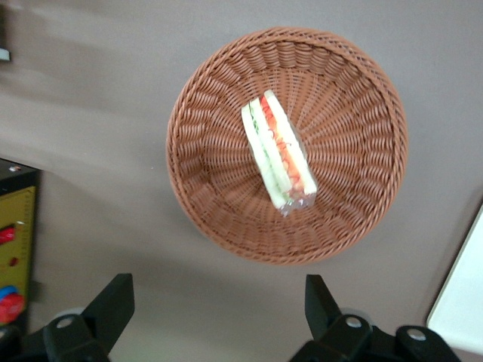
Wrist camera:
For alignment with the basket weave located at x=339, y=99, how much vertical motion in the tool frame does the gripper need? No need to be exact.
125 mm up
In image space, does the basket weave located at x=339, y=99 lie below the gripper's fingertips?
nope
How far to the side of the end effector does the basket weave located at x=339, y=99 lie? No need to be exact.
137 mm to the right
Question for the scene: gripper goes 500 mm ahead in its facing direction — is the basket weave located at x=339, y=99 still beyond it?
nope
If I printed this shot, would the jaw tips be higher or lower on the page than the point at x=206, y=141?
lower
